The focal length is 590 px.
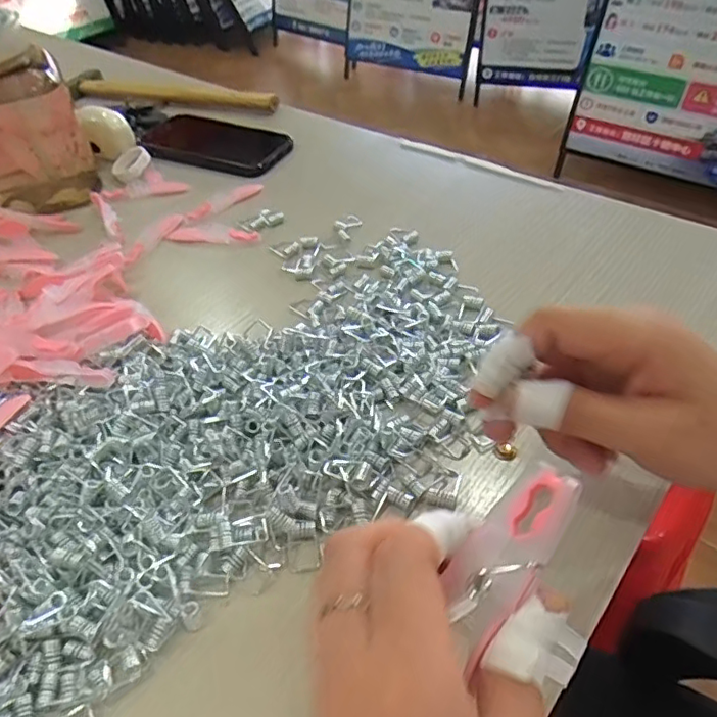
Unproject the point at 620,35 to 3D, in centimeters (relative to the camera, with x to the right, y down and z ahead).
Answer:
(72.6, -89.6, 162.8)

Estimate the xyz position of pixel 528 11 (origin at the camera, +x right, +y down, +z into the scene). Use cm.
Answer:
(60.6, -123.5, 209.2)

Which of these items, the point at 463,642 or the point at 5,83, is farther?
the point at 5,83

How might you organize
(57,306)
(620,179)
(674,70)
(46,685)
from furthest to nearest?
(620,179) → (674,70) → (57,306) → (46,685)

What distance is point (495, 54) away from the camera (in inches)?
85.72

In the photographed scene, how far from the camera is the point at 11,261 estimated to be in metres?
0.46

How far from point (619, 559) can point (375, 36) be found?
259.8cm

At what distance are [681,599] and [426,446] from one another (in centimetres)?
20.8

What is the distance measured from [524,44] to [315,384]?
2219 mm

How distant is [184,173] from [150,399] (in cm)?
30.3

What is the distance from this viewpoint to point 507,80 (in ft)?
7.15

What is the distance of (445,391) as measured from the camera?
335mm

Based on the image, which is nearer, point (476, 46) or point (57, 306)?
point (57, 306)

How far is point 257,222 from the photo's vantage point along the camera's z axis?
0.48 meters

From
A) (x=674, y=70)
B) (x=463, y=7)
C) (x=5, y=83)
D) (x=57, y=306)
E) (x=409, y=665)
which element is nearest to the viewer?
(x=409, y=665)

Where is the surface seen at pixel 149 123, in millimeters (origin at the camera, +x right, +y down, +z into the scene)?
(-224, -252, 629)

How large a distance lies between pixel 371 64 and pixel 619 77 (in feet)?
4.01

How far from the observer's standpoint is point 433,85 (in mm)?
2344

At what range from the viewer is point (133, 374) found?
353 millimetres

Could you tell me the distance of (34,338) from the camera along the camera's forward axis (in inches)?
13.94

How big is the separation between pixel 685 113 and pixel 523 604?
1774 mm

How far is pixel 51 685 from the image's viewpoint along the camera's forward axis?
0.790 ft

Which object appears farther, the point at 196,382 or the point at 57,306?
the point at 57,306
